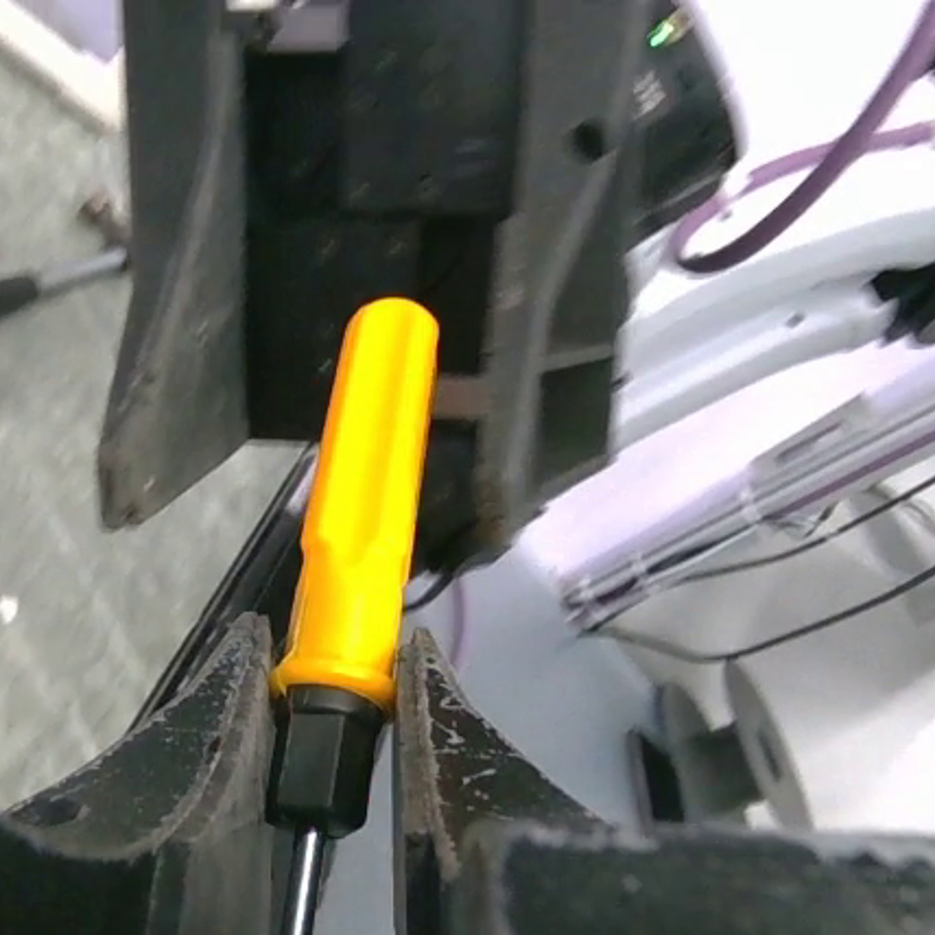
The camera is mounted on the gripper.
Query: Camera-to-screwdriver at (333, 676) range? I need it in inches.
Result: 4.7 inches
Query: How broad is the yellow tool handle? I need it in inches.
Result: 0.6 inches
